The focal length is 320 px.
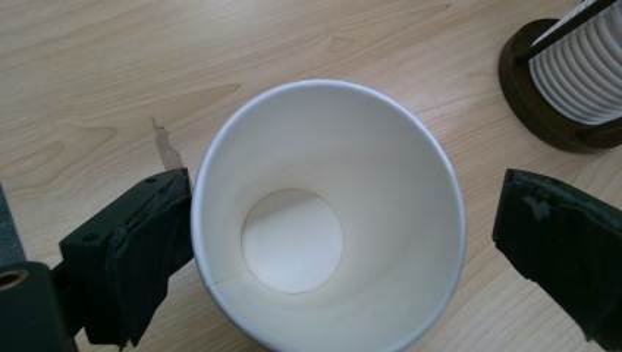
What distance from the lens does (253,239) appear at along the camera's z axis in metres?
0.163

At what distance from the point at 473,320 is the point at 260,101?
0.166 metres

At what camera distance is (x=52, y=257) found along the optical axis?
14.6 cm

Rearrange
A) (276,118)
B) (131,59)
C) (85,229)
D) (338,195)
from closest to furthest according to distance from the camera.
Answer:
(85,229), (276,118), (338,195), (131,59)

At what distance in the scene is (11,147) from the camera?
15.7 cm

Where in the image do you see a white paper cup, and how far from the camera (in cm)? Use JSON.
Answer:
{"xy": [327, 213], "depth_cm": 17.3}

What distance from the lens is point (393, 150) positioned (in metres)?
0.107

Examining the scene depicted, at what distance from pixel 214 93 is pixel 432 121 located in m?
0.138

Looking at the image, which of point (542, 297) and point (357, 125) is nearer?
point (357, 125)

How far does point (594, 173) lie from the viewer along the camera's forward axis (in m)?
0.221

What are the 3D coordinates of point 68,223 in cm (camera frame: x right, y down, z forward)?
(-11.7, 2.3, 15.2)

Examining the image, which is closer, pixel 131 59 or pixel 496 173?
pixel 131 59

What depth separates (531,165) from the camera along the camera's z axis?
21.3 centimetres

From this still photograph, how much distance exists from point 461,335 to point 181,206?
0.541ft

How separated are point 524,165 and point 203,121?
0.683 feet

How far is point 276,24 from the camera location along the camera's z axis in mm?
209

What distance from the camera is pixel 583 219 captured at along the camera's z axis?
6.5 centimetres

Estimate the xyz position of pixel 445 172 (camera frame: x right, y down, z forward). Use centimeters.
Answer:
(3.9, -0.1, 9.3)
